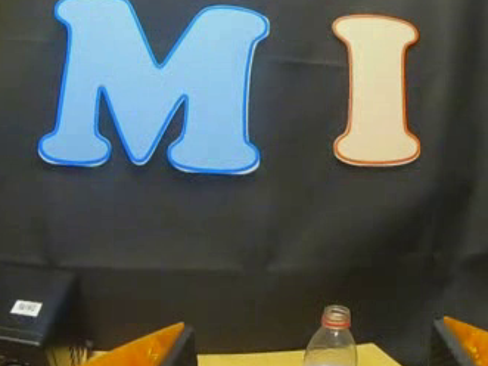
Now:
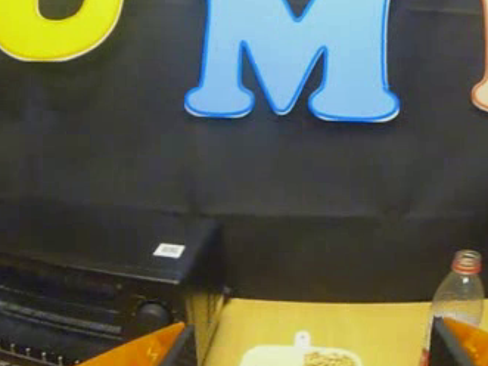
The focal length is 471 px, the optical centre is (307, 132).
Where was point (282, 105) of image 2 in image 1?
[140, 155]
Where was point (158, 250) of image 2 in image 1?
[15, 307]
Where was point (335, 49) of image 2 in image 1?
[196, 98]
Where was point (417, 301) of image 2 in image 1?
[287, 350]
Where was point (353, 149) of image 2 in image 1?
[212, 201]
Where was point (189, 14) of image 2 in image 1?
[48, 53]
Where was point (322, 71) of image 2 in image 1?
[182, 121]
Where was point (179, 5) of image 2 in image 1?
[38, 42]
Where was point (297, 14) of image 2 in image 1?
[159, 59]
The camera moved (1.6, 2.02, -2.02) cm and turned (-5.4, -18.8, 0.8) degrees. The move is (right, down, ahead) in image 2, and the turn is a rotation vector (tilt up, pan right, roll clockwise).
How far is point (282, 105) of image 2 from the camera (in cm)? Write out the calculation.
Match in image 1: (140, 155)
Lens distortion: too large to triangulate
Estimated depth ≈ 69.1 cm
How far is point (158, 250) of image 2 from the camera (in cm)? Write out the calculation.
Match in image 1: (15, 307)
Lens distortion: too large to triangulate
Estimated depth ≈ 50.7 cm
